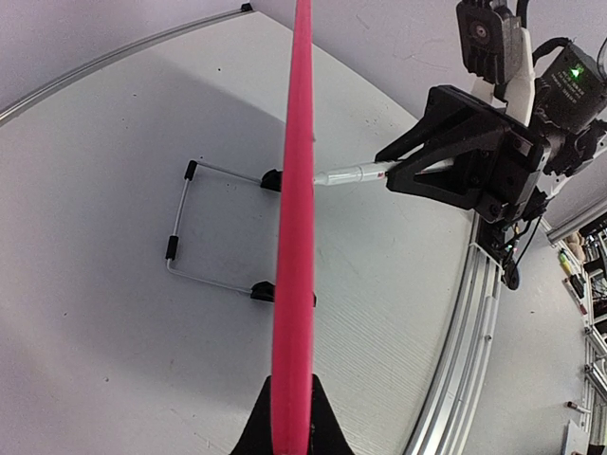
* **point (x=483, y=142) distance to camera:** 17.0 centimeters
* **3D distance between point (x=182, y=266) and point (x=289, y=29):** 65.9 centimeters
* **range to point (x=65, y=338):** 25.3 centimeters
* **point (x=509, y=128) depth from viewpoint:** 17.0 centimeters
* **distance from camera to point (x=156, y=197):** 36.9 centimeters
* **camera-nearest of point (x=404, y=319) and point (x=289, y=29):** point (x=404, y=319)
* **depth reading for point (x=182, y=266):** 34.1 centimeters
